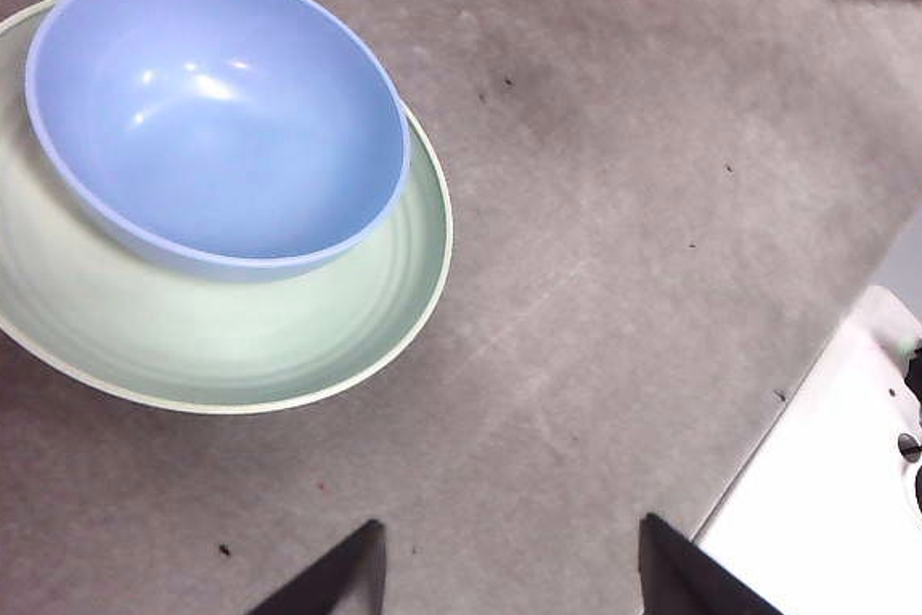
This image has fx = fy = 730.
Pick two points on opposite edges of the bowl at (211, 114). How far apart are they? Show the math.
Actual size ≈ 13.5 cm
Opposite edges: (34, 129), (407, 129)
Size in pixels = 407 - 34 = 373 px
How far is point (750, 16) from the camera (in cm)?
57.8
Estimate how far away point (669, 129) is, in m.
0.485
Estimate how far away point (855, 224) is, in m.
0.546
